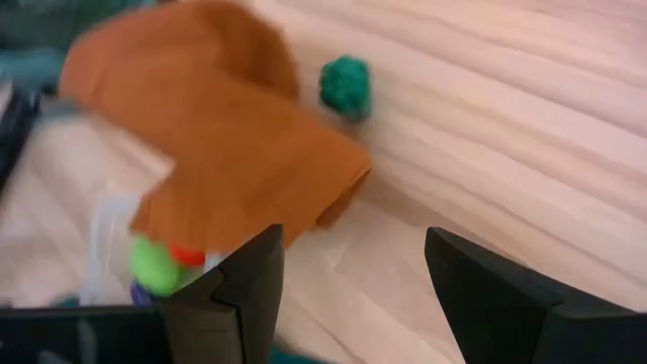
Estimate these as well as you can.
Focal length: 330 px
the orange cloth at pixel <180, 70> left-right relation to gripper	Left.
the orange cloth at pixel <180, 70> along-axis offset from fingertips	2.6 in.
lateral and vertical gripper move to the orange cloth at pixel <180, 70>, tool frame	3.0 in to the left; 2.1 in up.
